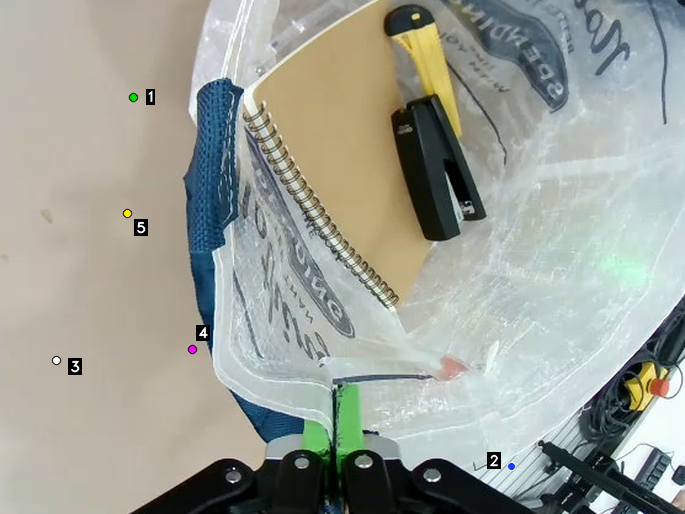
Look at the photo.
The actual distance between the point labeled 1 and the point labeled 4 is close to 21.9 cm.
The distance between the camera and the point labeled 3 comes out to 32.7 cm.
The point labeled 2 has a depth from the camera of 72.7 cm.
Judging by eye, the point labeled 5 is 33.4 cm from the camera.
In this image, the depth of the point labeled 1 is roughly 32.1 cm.
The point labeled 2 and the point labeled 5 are 76.2 cm apart.
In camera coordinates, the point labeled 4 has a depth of 36.7 cm.
